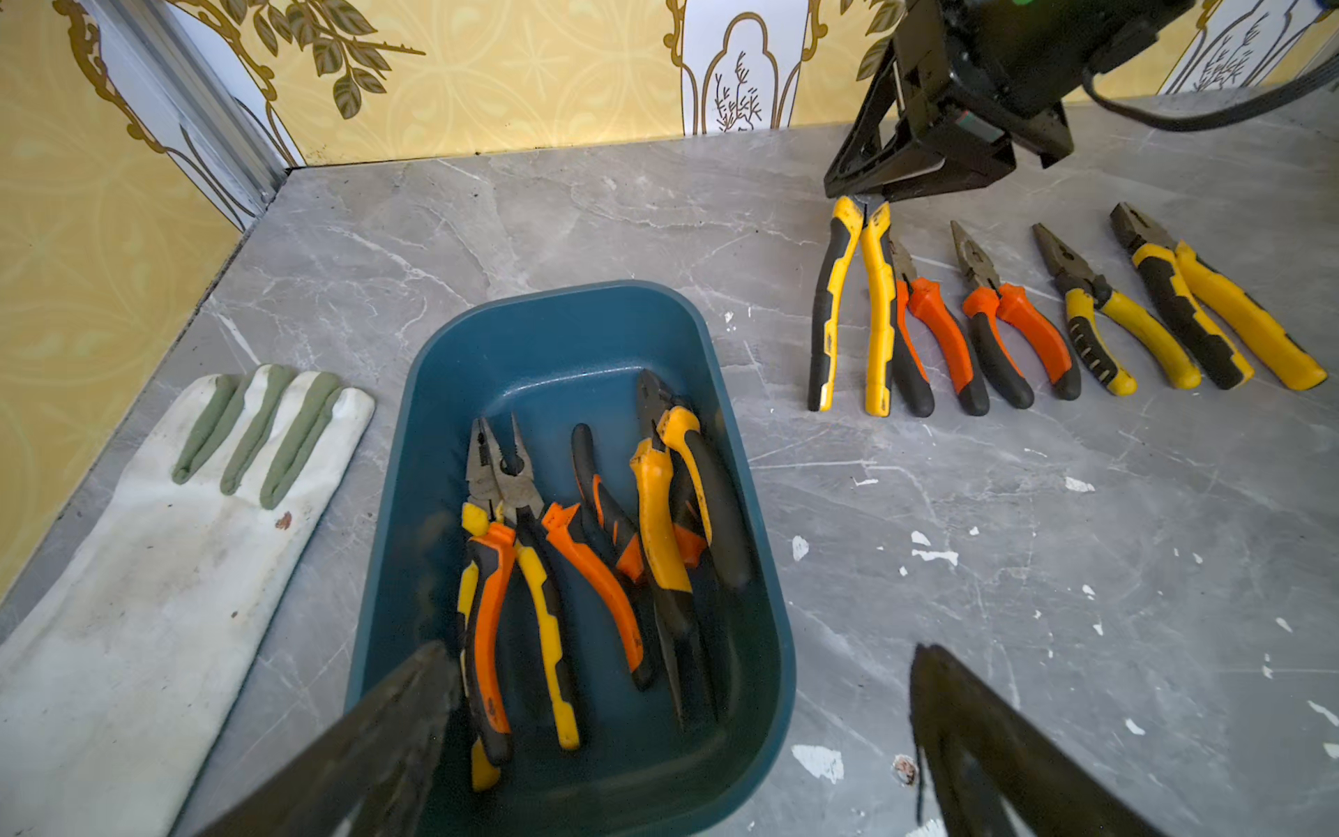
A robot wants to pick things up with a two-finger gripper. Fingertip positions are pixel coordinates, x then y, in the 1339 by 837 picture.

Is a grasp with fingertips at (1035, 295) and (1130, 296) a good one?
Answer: Yes

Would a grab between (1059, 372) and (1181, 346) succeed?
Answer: No

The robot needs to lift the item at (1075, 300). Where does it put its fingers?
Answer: [[1034, 295], [1124, 289]]

